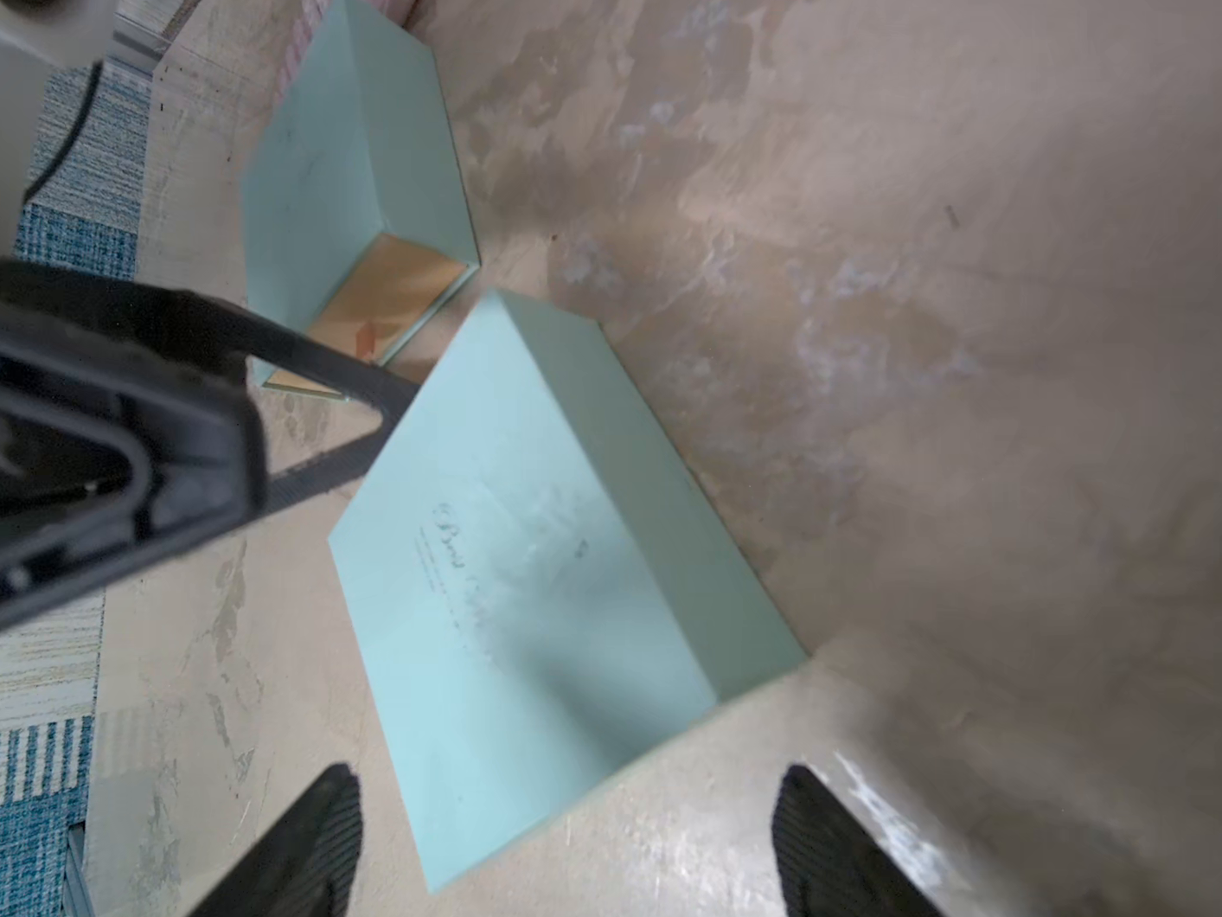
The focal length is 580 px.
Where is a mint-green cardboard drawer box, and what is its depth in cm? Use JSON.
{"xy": [562, 610], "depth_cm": 11.5}
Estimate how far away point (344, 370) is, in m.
0.172
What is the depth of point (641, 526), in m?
0.108
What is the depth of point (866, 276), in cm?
11.2
